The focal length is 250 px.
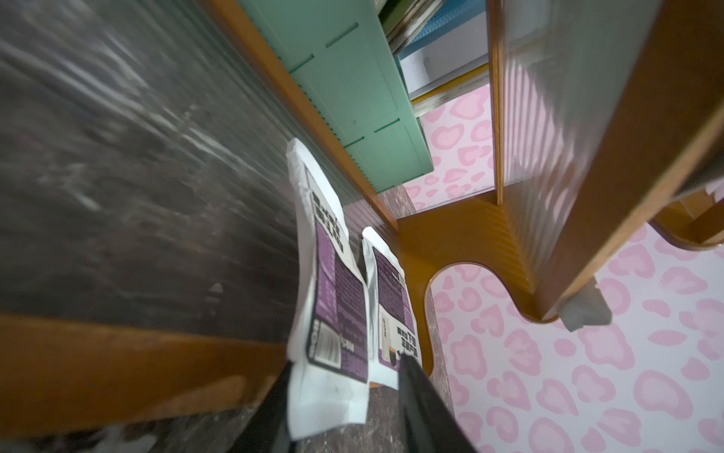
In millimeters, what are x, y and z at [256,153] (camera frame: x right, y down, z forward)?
(-59, -41, 155)

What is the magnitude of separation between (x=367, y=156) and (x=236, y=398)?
8.18 inches

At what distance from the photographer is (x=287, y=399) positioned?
0.07 meters

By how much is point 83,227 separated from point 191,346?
1.87 inches

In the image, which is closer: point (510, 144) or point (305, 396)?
point (305, 396)

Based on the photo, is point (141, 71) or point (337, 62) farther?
point (337, 62)

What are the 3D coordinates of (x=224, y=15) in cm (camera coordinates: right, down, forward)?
(-7.1, -10.9, 14.0)

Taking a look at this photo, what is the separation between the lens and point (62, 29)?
0.08 metres

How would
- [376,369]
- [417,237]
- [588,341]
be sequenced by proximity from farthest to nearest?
[588,341]
[417,237]
[376,369]

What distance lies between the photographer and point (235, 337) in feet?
0.37

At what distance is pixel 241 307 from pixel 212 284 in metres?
0.02

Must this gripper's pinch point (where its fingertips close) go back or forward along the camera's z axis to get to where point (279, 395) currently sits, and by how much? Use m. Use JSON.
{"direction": "back", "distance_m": 0.022}

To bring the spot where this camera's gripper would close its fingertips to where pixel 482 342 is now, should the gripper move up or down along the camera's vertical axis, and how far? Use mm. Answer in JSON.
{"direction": "down", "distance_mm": 211}

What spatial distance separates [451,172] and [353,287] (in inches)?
24.66

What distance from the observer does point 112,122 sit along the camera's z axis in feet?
0.30

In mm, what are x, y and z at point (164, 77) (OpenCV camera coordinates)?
(-84, -62, 113)

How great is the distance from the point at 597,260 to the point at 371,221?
192 mm

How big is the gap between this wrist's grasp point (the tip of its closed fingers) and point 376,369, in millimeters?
87

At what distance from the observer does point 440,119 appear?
1.796 feet

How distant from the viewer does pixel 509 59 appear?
5.98 inches

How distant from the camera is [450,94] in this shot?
29.3 centimetres

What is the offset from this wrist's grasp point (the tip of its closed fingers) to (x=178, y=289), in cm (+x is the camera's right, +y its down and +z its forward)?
(-6.7, -2.8, 0.2)

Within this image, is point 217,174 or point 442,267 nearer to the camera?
point 217,174

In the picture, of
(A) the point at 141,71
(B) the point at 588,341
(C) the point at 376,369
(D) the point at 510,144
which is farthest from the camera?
(B) the point at 588,341

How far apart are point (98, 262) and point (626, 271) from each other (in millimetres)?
819

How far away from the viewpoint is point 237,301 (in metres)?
0.12

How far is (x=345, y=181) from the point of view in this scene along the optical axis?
0.25 m
